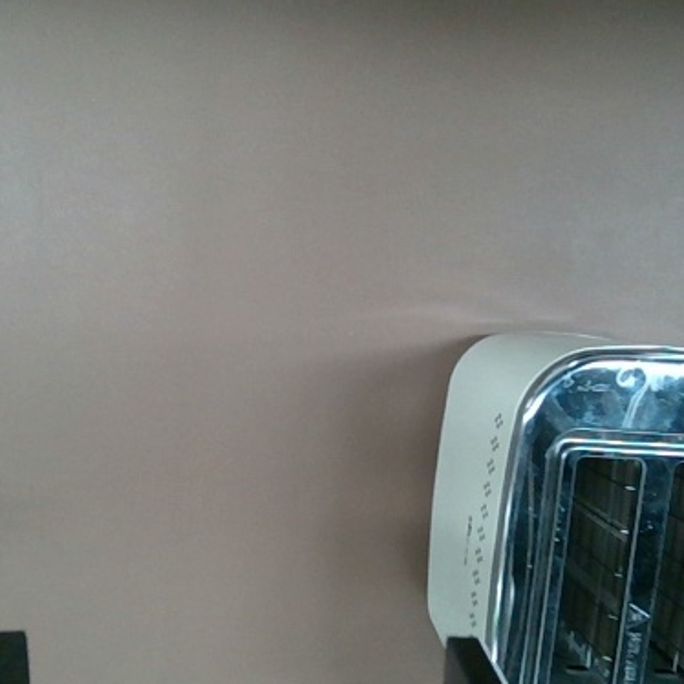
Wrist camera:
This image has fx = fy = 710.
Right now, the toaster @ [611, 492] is 29 cm from the gripper tips.
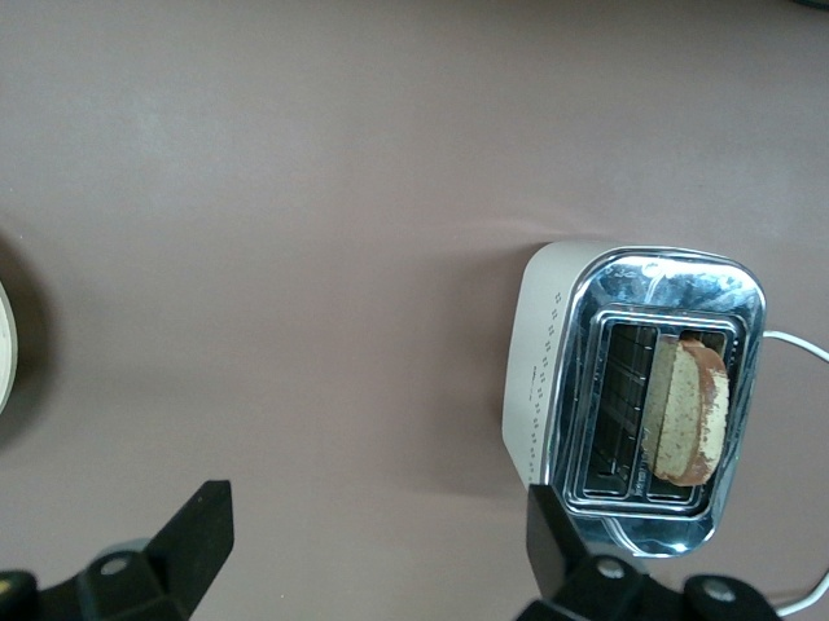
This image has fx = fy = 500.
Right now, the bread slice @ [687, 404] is 27 cm from the gripper tips.
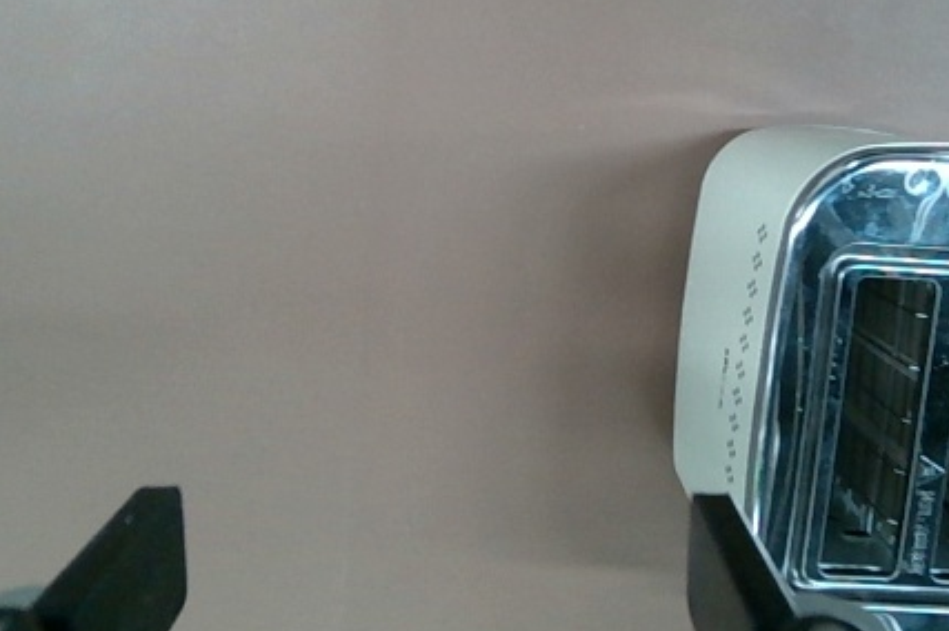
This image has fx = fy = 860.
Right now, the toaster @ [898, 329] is 29 cm from the gripper tips.
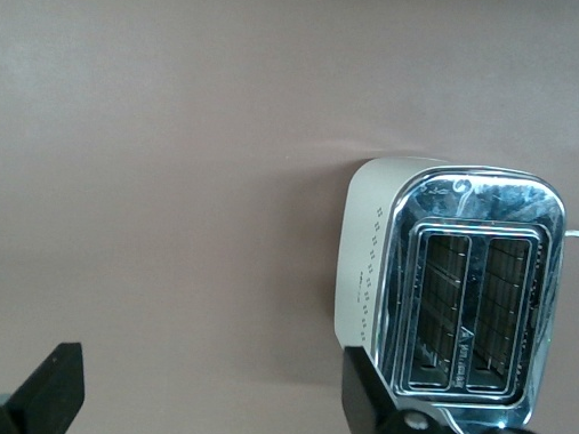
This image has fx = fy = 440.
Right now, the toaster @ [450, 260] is 29 cm from the gripper tips.
